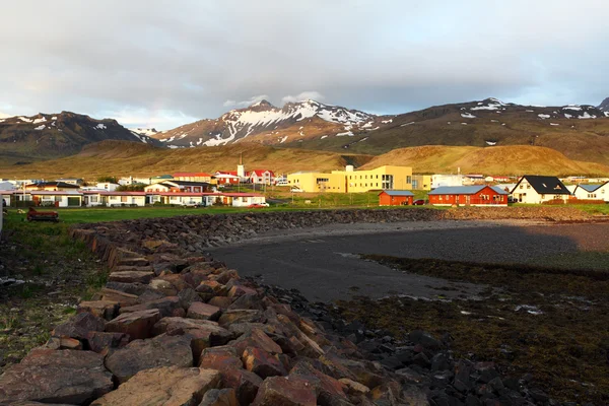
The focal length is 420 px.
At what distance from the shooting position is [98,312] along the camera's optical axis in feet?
24.2

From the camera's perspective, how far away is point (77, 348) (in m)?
5.88

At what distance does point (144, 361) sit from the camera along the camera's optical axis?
18.4 ft

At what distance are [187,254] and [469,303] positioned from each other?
12613 millimetres

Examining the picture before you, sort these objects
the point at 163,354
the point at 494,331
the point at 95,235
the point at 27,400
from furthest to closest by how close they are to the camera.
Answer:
1. the point at 95,235
2. the point at 494,331
3. the point at 163,354
4. the point at 27,400

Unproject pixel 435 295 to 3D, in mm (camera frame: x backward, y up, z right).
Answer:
(-20031, -4441, 6285)

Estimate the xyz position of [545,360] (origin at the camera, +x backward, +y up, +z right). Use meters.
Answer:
(-11.98, -4.51, 6.89)

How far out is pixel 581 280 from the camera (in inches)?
923

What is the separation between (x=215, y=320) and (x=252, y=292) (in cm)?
197

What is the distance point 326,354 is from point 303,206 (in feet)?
222

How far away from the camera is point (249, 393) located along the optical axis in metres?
5.09

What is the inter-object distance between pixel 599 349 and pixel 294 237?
3338cm

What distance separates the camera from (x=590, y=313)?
17.3m

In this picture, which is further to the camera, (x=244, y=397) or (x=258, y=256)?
(x=258, y=256)

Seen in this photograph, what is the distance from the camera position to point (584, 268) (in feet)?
88.4

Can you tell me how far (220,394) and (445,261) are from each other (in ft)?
89.1

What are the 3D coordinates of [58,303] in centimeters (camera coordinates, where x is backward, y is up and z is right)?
(-1018, -245, -598)

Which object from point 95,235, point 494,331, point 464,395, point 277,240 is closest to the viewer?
point 464,395

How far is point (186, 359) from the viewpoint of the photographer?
575 cm

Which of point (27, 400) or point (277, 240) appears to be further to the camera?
point (277, 240)

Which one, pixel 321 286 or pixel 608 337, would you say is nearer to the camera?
pixel 608 337

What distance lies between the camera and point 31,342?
7188 mm

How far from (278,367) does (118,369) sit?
2.11 m
